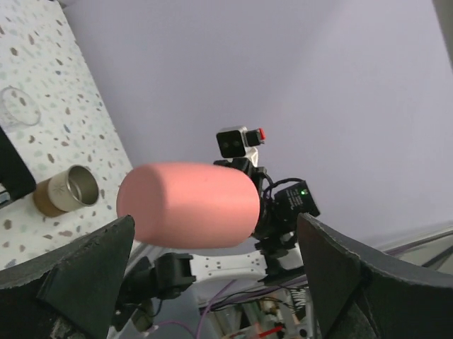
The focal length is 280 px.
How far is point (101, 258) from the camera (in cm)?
10.8
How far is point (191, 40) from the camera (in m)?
0.80
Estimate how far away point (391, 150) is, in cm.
76.4
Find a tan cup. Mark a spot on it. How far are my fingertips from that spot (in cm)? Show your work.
Where the fingertips would meet: pixel (215, 217), depth: about 14.8 cm
Tan cup: pixel (82, 190), depth: about 51.7 cm
Forward = object depth - fingertip depth = 51.7 - 14.8 = 36.9 cm
Right of the fingertips: about -27.2 cm
Down from the fingertips: about 1.1 cm
Distance = sqrt(forward^2 + right^2 + down^2) = sqrt(36.9^2 + (-27.2)^2 + 1.1^2) = 45.9 cm
